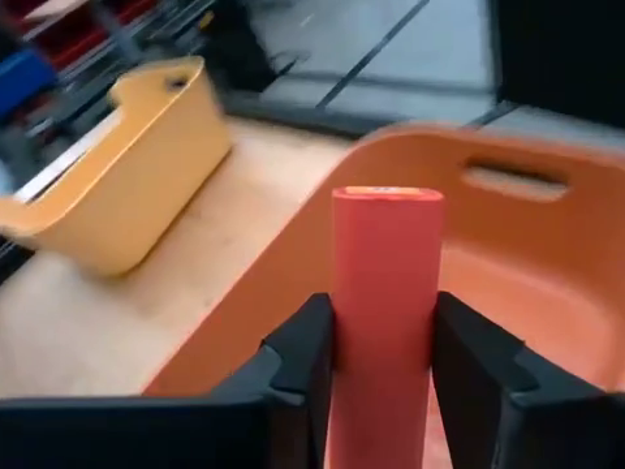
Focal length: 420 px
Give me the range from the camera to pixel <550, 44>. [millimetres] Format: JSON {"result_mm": 707}
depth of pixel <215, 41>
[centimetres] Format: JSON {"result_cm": 217.8}
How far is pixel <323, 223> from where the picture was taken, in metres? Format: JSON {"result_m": 0.205}
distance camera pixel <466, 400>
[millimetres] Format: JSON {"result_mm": 71}
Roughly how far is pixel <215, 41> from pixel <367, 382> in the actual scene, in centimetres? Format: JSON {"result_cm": 237.5}
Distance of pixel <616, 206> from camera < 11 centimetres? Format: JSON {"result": false}
